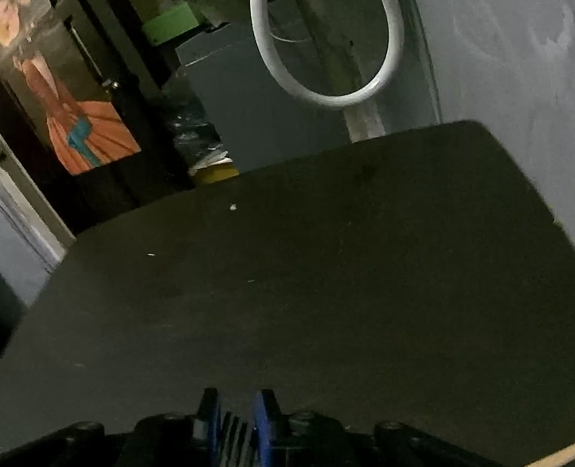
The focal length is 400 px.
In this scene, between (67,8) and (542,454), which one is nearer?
(542,454)

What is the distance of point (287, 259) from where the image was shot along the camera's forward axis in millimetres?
270

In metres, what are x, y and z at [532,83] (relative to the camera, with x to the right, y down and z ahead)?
(0.149, -0.096, 0.200)

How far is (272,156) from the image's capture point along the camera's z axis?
1.080 metres

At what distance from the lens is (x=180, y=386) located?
212 millimetres

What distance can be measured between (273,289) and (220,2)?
0.392 metres

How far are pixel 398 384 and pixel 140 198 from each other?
1740 millimetres

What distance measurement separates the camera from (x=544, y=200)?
22.8 centimetres

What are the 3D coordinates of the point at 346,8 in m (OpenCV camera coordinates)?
(0.091, -0.321, 0.508)

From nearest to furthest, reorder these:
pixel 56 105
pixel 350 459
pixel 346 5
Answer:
1. pixel 350 459
2. pixel 346 5
3. pixel 56 105

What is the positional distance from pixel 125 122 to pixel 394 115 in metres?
1.238

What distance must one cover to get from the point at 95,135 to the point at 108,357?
1.582 m

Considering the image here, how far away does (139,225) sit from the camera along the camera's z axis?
16.27 inches

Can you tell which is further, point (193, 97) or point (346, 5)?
point (193, 97)

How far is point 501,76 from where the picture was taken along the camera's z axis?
252mm

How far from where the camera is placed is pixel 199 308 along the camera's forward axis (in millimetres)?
263

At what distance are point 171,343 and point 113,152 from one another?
1.588 m

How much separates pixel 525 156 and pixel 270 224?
0.664 feet

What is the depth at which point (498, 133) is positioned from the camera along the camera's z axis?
0.990 feet

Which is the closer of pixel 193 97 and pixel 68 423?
pixel 68 423

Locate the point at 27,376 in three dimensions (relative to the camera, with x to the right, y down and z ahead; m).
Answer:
(-0.219, 0.116, 0.275)

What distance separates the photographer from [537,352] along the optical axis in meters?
0.153

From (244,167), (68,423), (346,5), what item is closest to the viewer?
(68,423)
